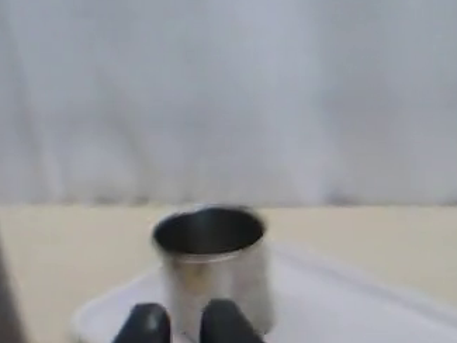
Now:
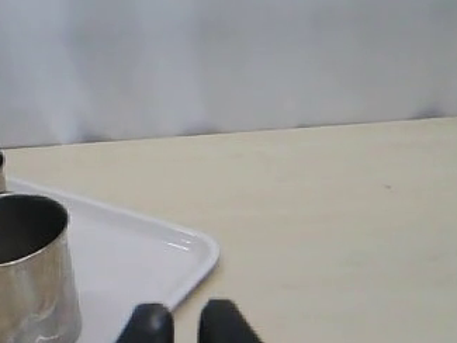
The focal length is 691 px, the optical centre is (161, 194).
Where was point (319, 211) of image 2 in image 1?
out of view
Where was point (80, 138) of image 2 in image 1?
[330, 200]
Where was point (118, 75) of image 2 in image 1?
[380, 138]
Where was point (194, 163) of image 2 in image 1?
out of view
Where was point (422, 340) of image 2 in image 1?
out of view
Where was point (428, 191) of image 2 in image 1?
out of view
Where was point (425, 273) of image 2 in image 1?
out of view
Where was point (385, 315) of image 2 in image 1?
out of view
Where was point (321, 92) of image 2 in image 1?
out of view
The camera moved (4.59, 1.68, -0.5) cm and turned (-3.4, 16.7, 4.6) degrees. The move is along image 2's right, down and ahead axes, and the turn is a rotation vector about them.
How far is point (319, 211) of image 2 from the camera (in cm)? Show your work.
Match in image 1: out of view, so can't triangulate
Estimated depth ≈ 56.2 cm
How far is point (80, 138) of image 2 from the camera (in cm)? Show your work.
Match in image 1: (330, 200)
Lens distortion: small
Corrected for the turn = (330, 200) rotated by (3.4, -16.7, -4.6) degrees = (124, 154)
Parallax in x = 124 - 80 = 44 px
Pixels from centre = 124 - 161 = -37 px
Depth = (focal length * move right - pixels from centre * move ahead) / parallax = (691 * 4.59 - (-37) * (-0.5)) / 44 = (3171.69 - 18.5) / 44 = 3153.19 / 44 = 71.7 cm
